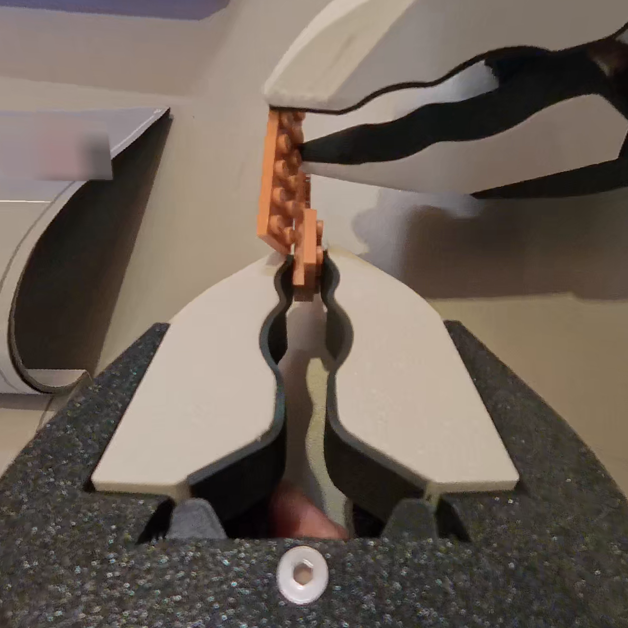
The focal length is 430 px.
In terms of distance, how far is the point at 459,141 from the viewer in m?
0.11

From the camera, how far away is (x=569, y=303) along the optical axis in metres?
0.16

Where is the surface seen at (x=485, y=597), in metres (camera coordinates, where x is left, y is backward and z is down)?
(-0.019, -0.051, 0.031)

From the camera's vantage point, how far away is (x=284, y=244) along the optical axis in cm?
11.5

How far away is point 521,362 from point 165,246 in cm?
15.0

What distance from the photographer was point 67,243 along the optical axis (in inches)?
7.49

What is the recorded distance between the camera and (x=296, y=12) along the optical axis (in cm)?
22.9

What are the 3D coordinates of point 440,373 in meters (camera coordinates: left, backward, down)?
(-0.024, -0.083, 0.011)

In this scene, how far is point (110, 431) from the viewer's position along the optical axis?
7.2 centimetres

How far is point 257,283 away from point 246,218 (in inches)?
3.42

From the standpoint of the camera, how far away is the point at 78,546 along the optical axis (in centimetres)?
5.8

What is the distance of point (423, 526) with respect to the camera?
0.197ft

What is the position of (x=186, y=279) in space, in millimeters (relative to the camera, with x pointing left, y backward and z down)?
(54, -178, -16)

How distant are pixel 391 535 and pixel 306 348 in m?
0.11

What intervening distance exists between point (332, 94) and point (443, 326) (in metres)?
0.06

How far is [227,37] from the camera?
228 millimetres

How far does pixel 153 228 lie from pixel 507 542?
0.580 ft
